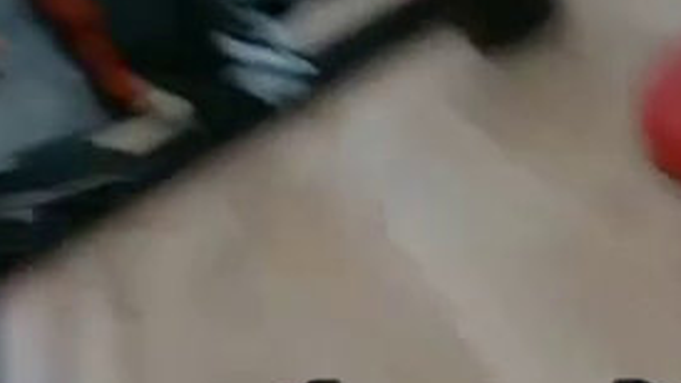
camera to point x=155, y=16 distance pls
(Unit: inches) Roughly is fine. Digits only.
25

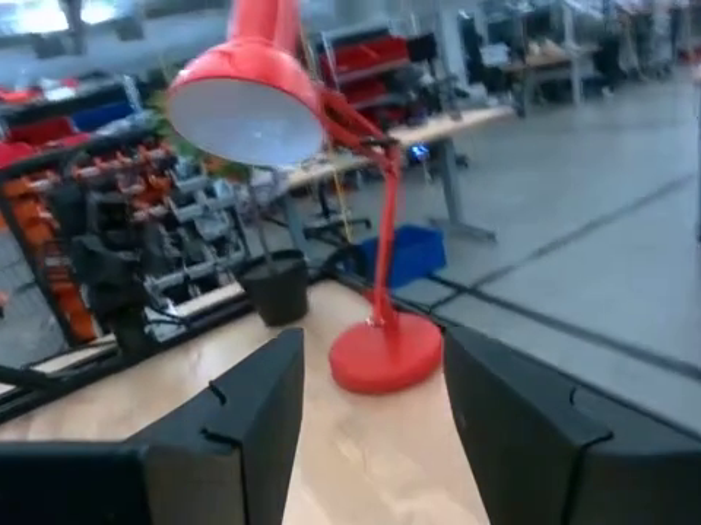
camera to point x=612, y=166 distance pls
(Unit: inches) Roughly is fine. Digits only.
144

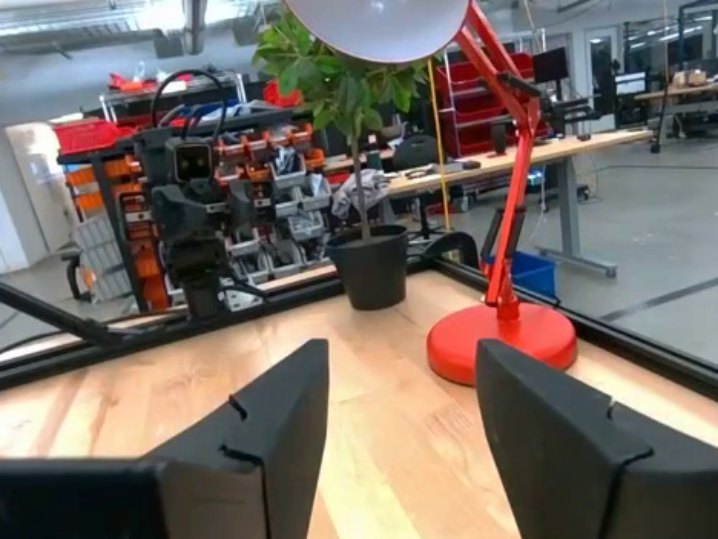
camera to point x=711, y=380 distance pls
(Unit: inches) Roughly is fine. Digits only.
15

